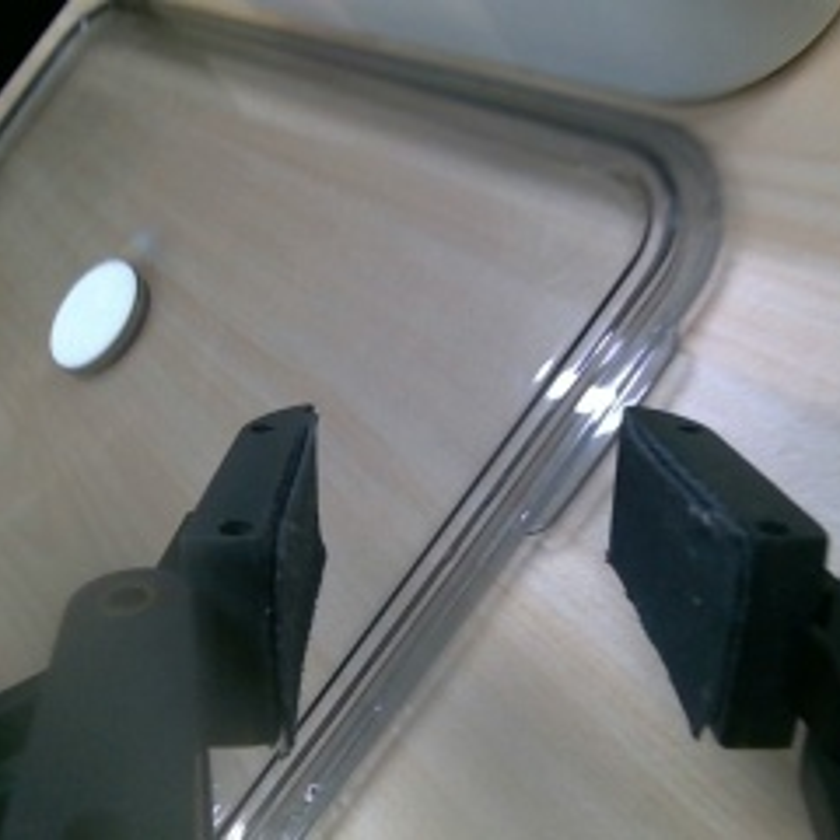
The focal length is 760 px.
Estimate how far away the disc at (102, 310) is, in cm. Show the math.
True size ≈ 3.6 cm
Edge pixels: (71, 374), (125, 264)
Size in pixels = √((125 − 71)² + (374 − 264)²) = 123 px
Depth = focal length × true size ÷ size in pixels = 760 × 3.6 ÷ 123 = 22.2 cm
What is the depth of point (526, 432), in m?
0.14
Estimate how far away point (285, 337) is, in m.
0.18
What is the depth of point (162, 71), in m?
0.27
